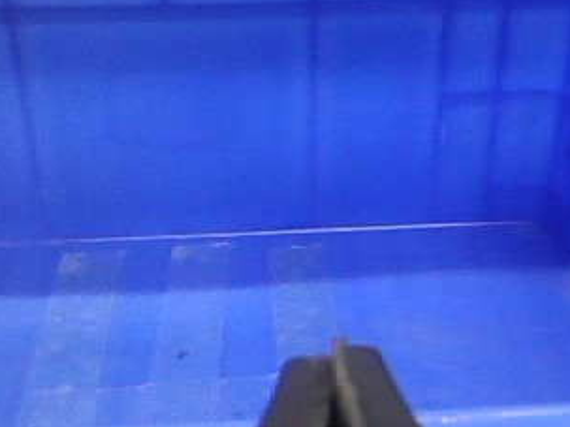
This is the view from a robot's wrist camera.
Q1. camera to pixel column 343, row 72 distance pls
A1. 0.43 metres

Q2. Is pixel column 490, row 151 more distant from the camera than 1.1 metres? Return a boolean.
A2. false

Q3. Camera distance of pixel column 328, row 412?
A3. 0.10 metres

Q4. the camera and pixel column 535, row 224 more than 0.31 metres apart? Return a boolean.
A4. true

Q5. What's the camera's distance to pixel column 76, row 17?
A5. 0.41 metres

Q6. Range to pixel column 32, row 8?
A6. 0.40 metres

